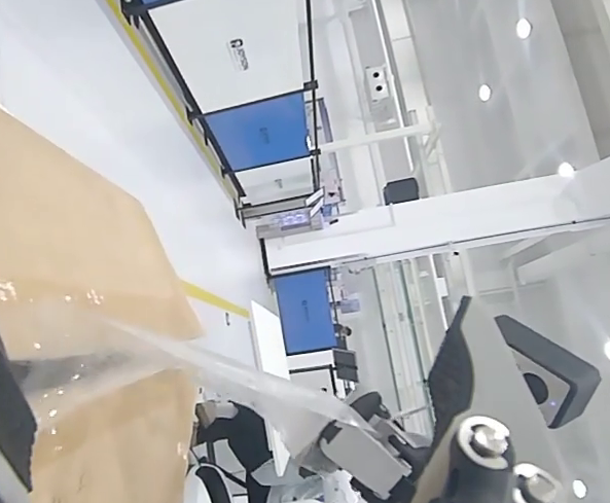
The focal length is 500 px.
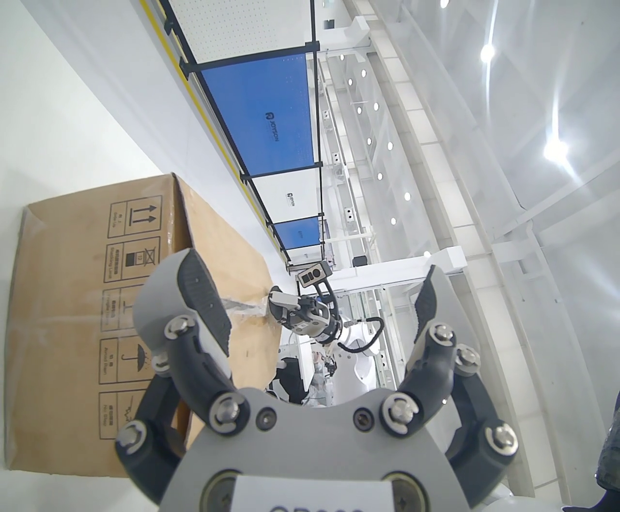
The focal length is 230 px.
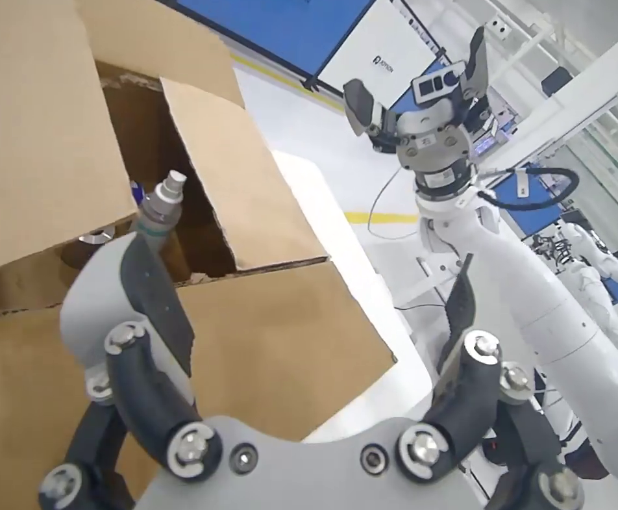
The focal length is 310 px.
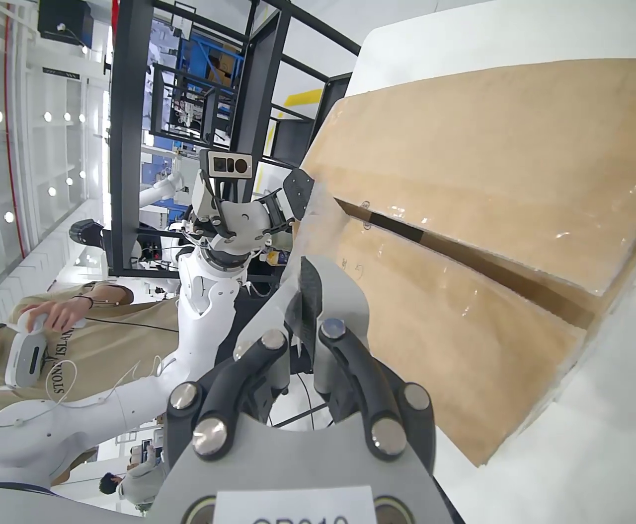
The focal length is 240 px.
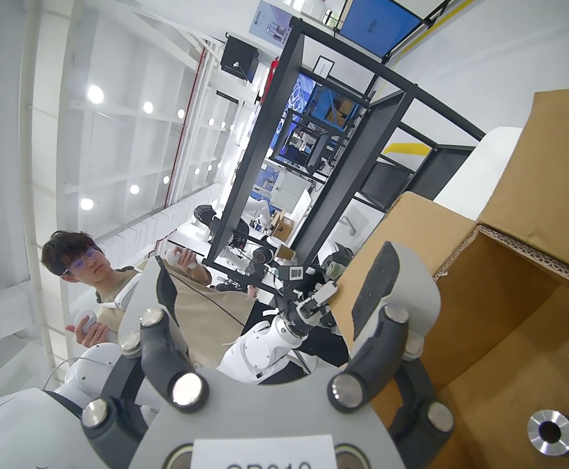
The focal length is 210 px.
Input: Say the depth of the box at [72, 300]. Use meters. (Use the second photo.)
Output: 0.17
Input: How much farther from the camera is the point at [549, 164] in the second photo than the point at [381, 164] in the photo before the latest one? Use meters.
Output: 3.21
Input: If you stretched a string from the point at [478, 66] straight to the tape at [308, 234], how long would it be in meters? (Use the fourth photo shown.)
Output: 0.33
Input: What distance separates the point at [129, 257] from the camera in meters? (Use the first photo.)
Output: 0.29
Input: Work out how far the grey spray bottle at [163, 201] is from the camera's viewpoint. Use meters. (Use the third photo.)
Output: 0.28
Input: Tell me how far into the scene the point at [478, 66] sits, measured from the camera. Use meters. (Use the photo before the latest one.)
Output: 0.30
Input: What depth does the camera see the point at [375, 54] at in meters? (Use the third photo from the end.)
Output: 3.11
